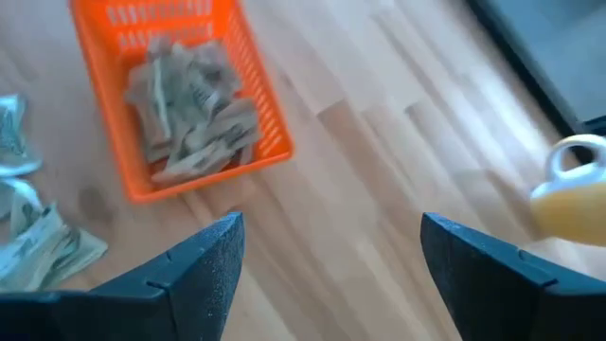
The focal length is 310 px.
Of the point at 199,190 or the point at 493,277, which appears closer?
the point at 493,277

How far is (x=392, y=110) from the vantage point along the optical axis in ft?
1.075

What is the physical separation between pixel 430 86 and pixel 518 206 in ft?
0.557

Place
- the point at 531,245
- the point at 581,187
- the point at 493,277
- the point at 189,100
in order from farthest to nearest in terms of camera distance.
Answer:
the point at 531,245 → the point at 581,187 → the point at 189,100 → the point at 493,277

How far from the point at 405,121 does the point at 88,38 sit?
0.930 ft

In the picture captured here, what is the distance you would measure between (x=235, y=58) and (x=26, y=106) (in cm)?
16.1

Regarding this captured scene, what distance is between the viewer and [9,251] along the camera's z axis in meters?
0.194

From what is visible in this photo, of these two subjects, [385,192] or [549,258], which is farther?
[549,258]

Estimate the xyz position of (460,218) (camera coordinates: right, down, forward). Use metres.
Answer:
(0.161, 0.049, 0.321)

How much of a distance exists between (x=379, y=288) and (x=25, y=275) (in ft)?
0.856

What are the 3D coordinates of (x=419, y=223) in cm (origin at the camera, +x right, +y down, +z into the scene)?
(11.2, 5.1, 30.5)

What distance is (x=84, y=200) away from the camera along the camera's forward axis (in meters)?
0.227

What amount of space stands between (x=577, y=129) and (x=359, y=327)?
1.196ft

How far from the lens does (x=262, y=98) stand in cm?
24.4

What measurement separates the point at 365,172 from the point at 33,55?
29.5 cm

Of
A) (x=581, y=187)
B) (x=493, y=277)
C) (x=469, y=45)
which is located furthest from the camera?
(x=469, y=45)

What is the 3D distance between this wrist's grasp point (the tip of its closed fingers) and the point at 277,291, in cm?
16.6

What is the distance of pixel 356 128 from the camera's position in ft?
1.016

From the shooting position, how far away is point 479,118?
0.361 metres

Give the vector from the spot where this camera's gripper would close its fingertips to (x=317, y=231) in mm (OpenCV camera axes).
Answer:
(-1, 35, 164)

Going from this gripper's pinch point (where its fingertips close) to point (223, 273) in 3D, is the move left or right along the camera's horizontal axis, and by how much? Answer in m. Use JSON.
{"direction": "left", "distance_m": 0.034}

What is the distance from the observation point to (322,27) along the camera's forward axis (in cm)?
32.7

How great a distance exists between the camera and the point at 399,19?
361 mm

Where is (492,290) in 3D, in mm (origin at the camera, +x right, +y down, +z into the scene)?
(44, 28, 72)

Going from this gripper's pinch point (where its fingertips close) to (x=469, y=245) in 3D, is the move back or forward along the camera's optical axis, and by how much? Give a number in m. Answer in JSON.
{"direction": "back", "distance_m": 0.030}

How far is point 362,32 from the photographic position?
34.1 cm

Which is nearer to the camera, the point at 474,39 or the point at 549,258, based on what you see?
the point at 549,258
